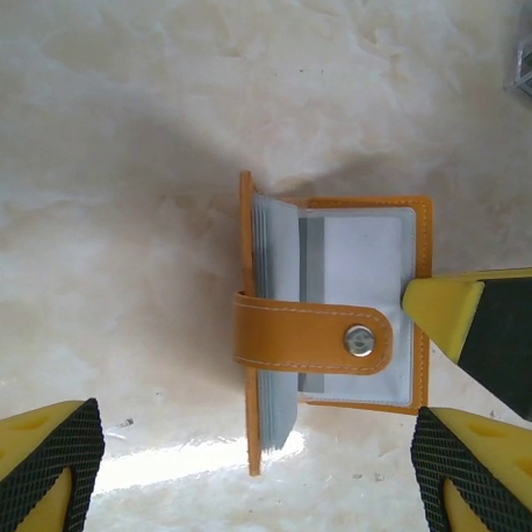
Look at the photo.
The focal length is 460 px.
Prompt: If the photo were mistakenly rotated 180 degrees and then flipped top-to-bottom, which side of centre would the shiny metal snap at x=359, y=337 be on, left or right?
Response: Left

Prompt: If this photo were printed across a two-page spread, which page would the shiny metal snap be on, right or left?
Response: Right

